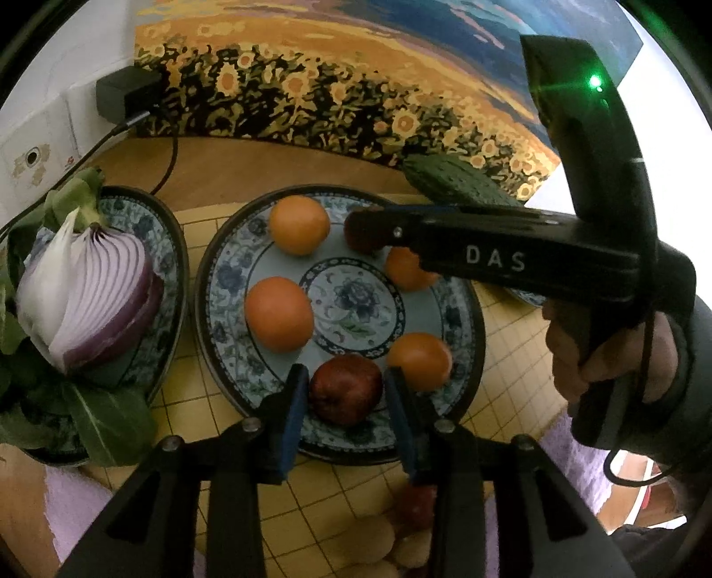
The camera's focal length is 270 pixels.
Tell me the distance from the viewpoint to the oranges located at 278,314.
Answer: 10.9 cm
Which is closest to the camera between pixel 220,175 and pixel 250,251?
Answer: Pixel 250,251
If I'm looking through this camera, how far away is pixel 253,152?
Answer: 21.8 cm
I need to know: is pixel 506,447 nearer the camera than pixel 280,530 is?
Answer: Yes
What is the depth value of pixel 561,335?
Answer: 9.9 cm
